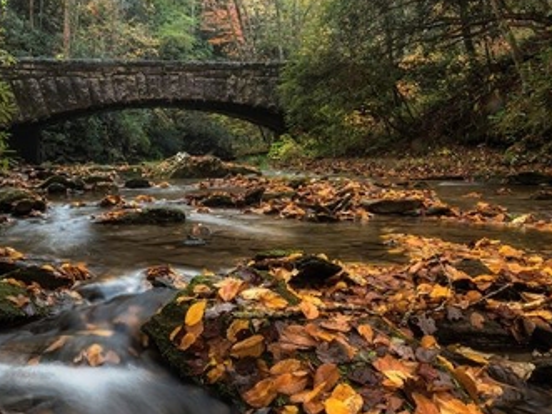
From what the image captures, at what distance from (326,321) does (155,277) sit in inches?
63.1

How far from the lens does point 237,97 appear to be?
2044 cm

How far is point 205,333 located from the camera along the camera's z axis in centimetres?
273

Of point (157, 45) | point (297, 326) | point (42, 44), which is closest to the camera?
point (297, 326)

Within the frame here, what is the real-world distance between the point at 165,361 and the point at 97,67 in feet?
56.0

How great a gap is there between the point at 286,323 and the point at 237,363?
29 centimetres

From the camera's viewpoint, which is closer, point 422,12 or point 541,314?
point 541,314

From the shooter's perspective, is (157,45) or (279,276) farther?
(157,45)

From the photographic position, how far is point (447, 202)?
331 inches

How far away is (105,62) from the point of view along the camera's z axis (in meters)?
18.2

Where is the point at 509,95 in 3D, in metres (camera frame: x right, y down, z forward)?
(4.99, -2.40, 13.54)

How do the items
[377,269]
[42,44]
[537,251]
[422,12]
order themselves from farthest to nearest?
1. [42,44]
2. [422,12]
3. [537,251]
4. [377,269]

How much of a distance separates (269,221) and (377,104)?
1045cm

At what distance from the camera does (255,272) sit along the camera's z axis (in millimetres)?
3480

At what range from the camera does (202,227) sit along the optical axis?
6486 mm

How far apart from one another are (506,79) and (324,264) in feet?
40.4

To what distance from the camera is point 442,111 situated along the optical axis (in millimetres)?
15761

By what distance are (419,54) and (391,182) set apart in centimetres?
651

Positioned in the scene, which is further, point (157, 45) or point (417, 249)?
point (157, 45)

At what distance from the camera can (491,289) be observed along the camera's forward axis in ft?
11.5

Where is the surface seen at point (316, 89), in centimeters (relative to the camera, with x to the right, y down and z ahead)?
(109, -341, 1750)

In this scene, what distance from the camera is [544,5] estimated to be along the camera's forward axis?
522 inches

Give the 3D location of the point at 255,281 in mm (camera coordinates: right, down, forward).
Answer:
(-122, 414, 3315)
